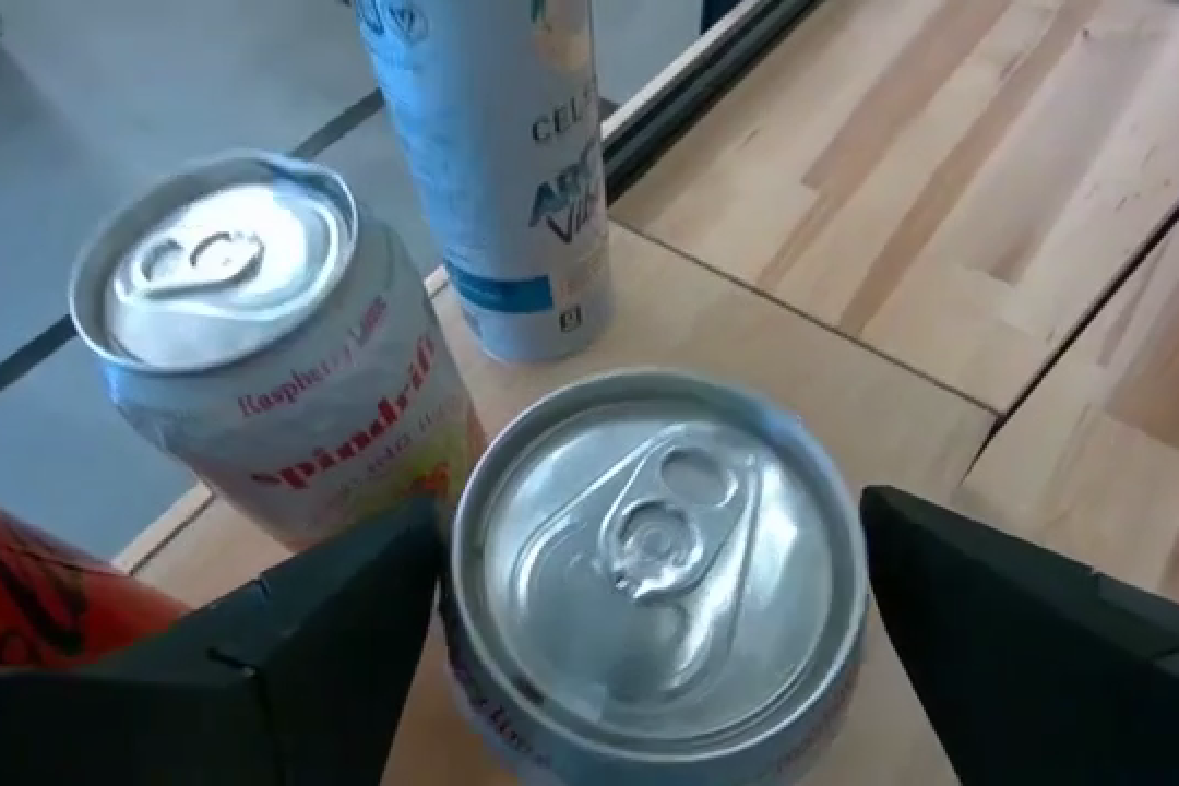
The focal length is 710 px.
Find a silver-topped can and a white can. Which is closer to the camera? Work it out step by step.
Silver-topped can: pixel (653, 549), depth ≈ 9.4 cm
White can: pixel (263, 352), depth ≈ 11.9 cm
Compare the depths: 9.4 < 11.9
Answer: silver-topped can
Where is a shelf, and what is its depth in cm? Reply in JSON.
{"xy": [763, 328], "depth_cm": 26.3}
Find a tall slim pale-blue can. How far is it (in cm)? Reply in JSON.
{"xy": [511, 162], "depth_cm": 18.0}
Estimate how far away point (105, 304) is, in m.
0.128
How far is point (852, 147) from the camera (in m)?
0.378
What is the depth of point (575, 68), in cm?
17.2
